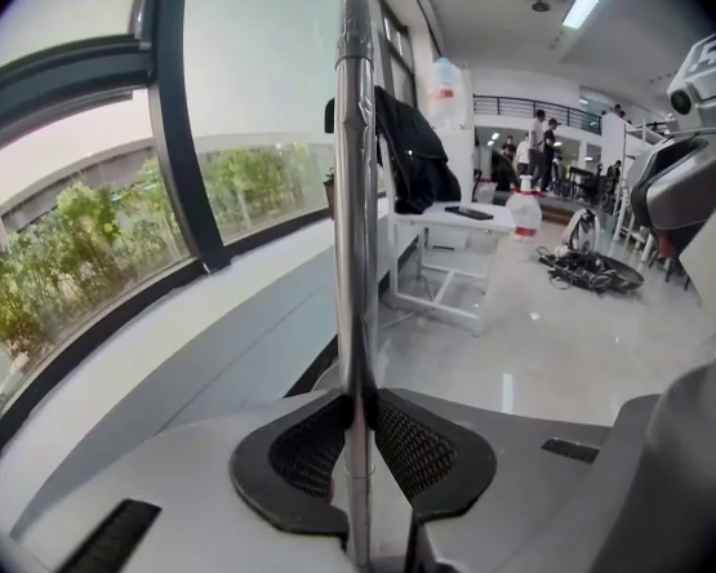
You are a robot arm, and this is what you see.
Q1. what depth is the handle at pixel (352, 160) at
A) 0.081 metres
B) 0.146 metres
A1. A

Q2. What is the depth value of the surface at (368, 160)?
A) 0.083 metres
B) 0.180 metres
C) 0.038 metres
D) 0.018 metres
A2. A

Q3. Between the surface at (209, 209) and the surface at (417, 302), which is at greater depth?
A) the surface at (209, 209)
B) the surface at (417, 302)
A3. B

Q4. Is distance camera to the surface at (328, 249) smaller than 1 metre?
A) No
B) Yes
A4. B

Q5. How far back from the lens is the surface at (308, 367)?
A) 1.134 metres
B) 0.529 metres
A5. B

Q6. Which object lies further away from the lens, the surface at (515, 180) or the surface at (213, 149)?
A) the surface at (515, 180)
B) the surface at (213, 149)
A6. A

